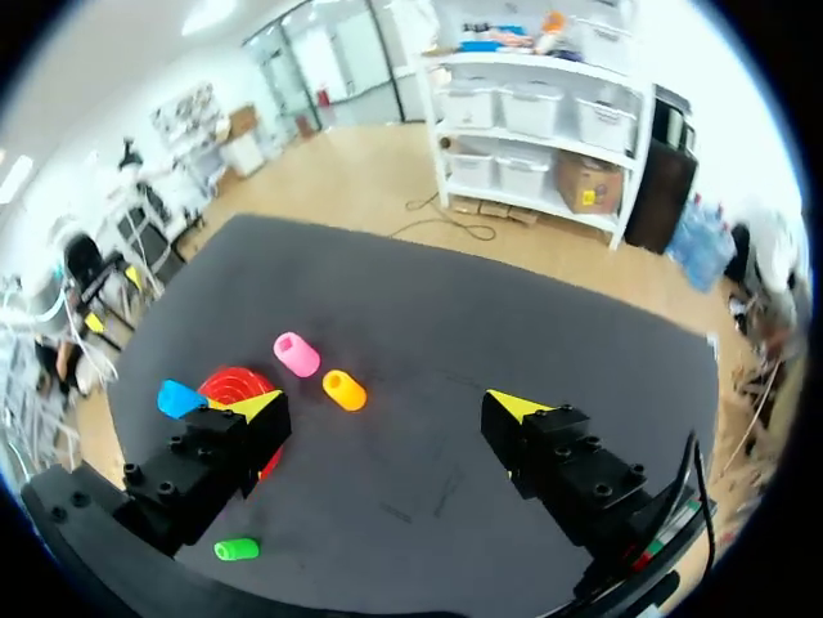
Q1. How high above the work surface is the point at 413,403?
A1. about 0.000 meters

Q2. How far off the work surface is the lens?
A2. about 0.290 meters

